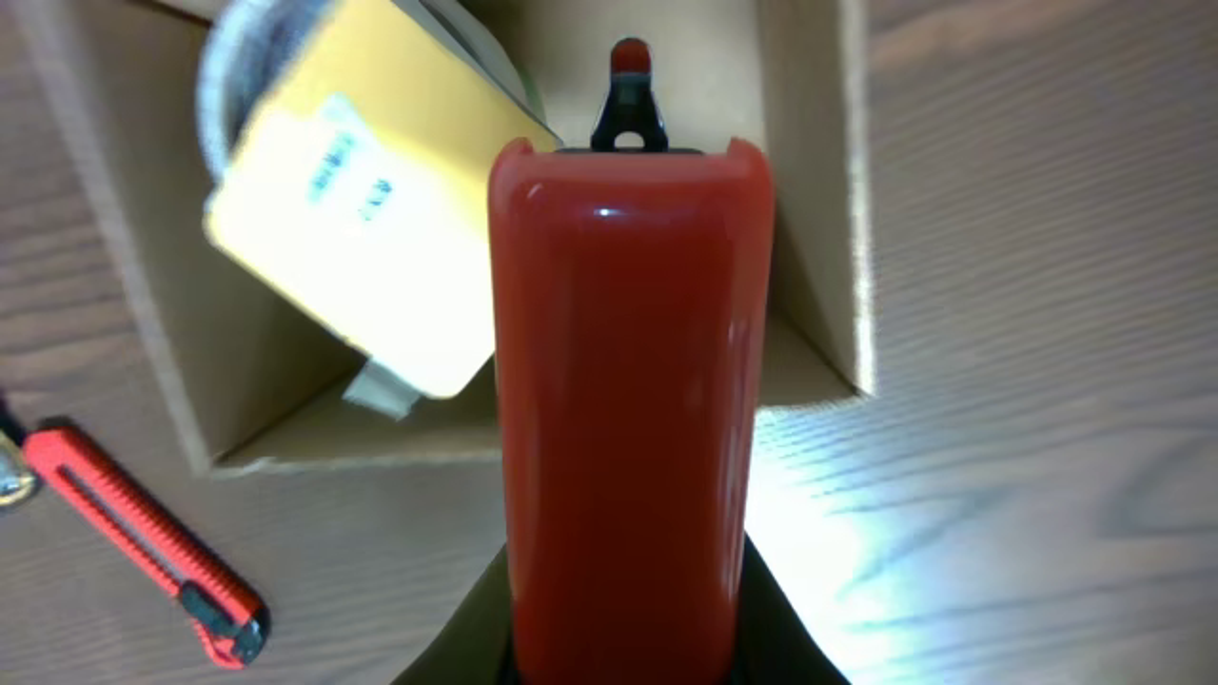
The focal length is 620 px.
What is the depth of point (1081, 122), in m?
0.229
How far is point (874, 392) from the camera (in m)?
0.262
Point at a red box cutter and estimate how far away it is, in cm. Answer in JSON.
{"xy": [225, 609], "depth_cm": 30.2}
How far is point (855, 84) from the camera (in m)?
0.137
